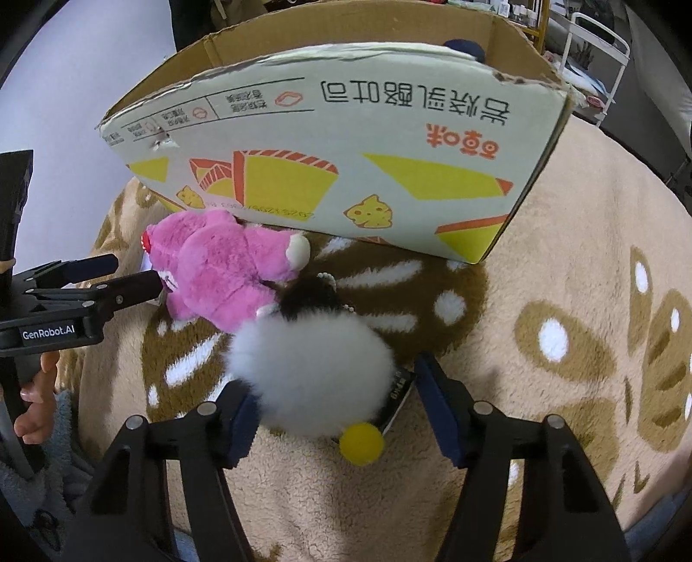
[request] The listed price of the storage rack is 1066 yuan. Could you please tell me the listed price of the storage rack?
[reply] The listed price of the storage rack is 1066 yuan.
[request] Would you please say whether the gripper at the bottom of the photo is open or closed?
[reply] It is open
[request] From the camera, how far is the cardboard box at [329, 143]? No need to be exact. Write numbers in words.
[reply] Eighty-six millimetres.
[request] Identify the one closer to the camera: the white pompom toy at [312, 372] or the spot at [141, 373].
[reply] The white pompom toy at [312, 372].
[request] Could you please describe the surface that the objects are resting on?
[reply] They are resting on a soft beige fabric with brown and white patterns.
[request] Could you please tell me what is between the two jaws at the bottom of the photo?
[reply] A fluffy white item with a yellow ball
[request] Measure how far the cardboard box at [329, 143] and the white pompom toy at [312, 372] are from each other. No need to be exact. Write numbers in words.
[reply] Seventy-eight millimetres.
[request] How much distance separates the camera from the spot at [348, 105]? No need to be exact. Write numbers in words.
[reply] Sixty-seven millimetres.
